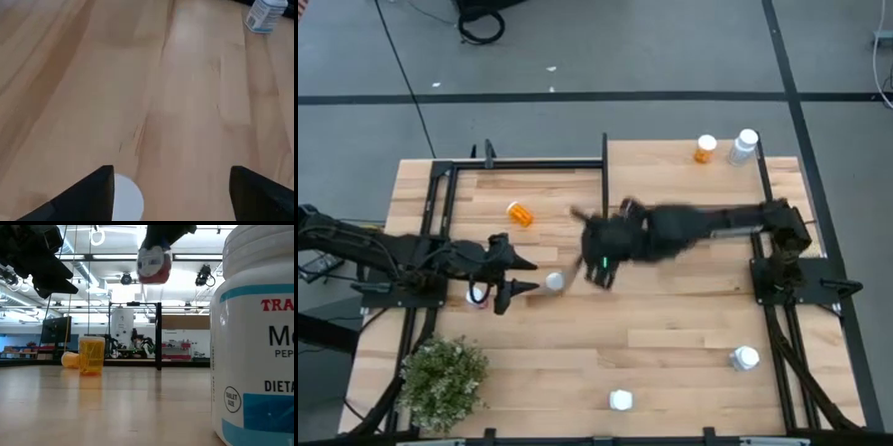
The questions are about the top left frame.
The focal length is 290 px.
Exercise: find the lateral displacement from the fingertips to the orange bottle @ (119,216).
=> left 3.0 cm
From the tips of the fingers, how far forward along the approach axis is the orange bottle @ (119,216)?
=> 6.4 cm
